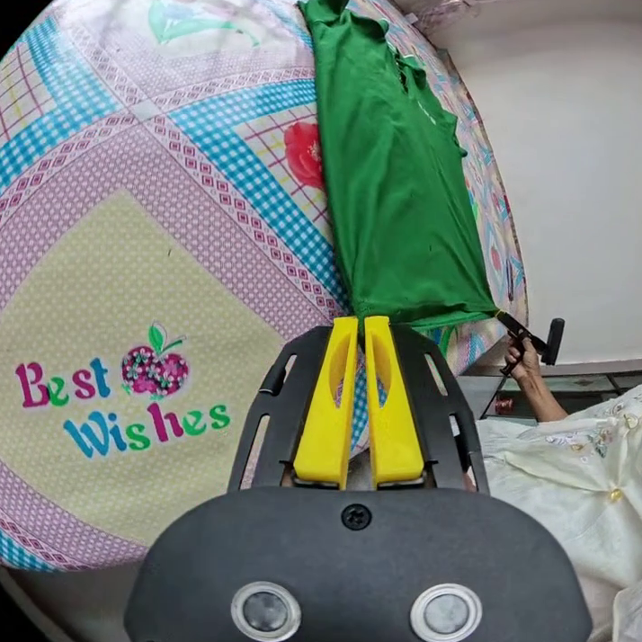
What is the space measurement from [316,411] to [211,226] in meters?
0.140

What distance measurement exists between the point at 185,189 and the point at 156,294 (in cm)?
7.1

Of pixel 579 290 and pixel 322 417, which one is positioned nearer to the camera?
pixel 322 417

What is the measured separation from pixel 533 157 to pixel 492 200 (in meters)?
0.555

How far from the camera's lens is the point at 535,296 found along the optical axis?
1.074 metres

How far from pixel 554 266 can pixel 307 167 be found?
147.7 centimetres

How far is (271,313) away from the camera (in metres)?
0.184

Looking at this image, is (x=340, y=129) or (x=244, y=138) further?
(x=340, y=129)

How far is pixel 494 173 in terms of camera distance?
1.111 metres

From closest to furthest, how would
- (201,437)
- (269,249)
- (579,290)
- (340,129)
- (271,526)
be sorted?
(271,526) → (201,437) → (269,249) → (340,129) → (579,290)

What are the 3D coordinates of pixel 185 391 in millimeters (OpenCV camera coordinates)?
(-84, 42, 141)

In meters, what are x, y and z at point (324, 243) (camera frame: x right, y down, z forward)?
(0.002, -0.069, 0.221)

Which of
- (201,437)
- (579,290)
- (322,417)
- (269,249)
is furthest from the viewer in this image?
(579,290)

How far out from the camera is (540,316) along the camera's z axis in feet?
3.487

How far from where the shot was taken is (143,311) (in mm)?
128

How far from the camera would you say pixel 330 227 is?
22.8 centimetres

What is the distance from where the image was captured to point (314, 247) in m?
0.214

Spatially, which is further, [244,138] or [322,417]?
[244,138]

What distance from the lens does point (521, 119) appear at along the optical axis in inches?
35.55

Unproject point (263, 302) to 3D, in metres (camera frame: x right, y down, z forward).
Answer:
(-0.041, -0.013, 0.180)

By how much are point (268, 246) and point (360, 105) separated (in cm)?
28.4

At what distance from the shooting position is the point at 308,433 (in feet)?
0.239

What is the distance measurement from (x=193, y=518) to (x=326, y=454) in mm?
40
